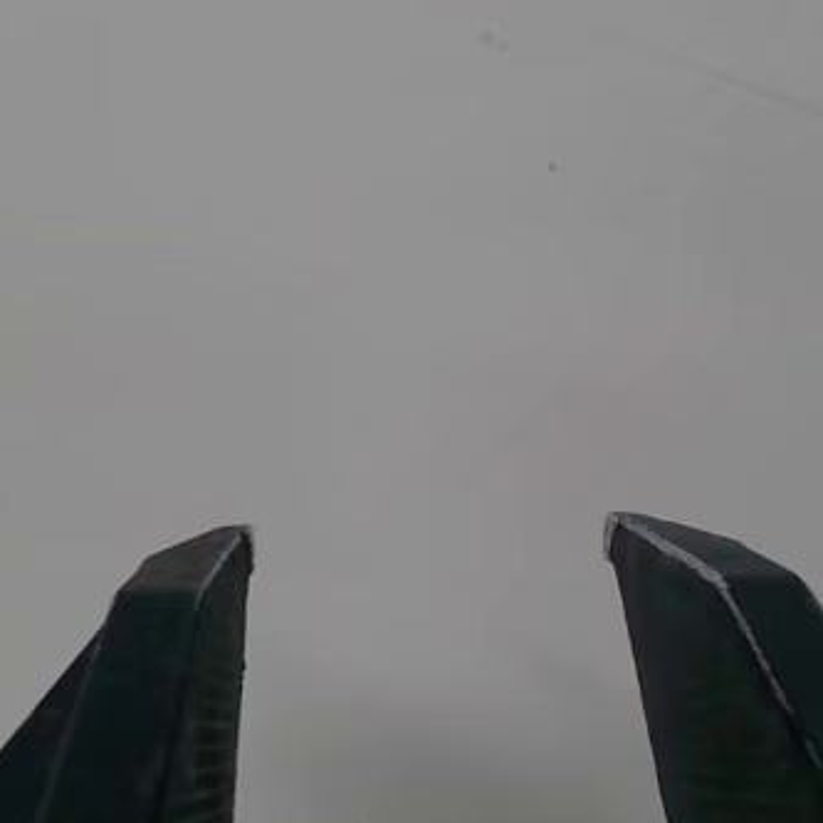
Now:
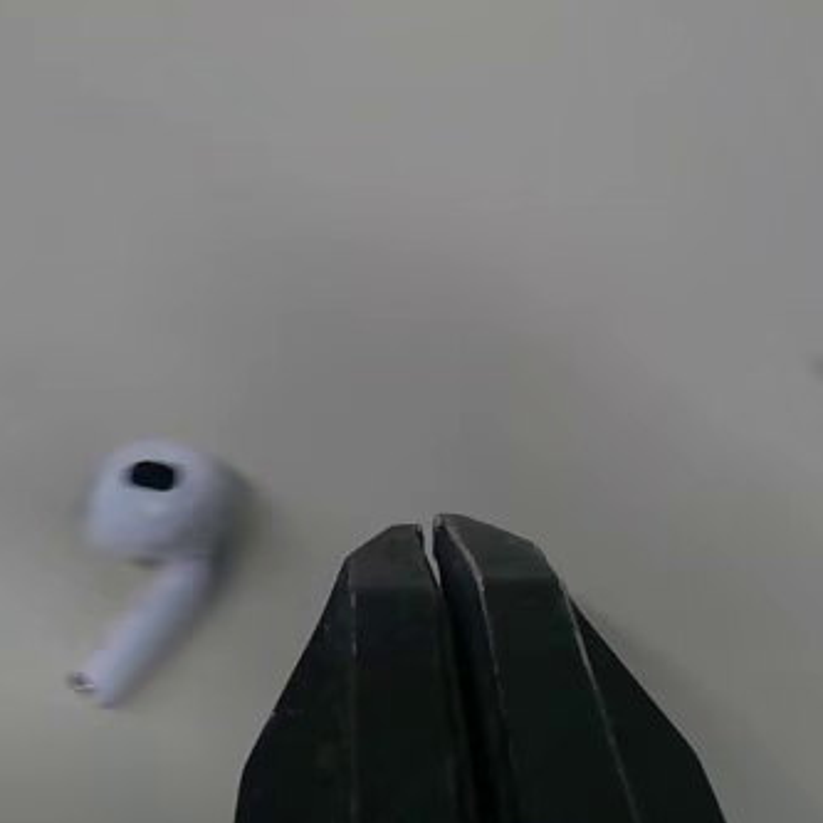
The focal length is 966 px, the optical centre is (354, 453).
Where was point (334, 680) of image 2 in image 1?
on the gripper
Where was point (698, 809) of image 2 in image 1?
on the gripper
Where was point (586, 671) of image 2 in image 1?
on the gripper
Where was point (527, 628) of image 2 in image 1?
on the gripper
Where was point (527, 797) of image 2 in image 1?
on the gripper
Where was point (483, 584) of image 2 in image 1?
on the gripper
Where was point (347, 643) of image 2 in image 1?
on the gripper
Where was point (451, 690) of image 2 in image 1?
on the gripper
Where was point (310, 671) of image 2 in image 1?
on the gripper
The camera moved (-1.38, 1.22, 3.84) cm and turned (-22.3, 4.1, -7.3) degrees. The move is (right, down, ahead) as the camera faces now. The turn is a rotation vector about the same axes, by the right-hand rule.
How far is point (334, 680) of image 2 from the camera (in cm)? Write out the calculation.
Same point in image 1: it moves with the camera, so can't triangulate
Estimated depth ≈ 6.7 cm
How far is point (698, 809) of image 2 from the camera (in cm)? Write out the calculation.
Same point in image 1: it moves with the camera, so can't triangulate
Estimated depth ≈ 6.0 cm
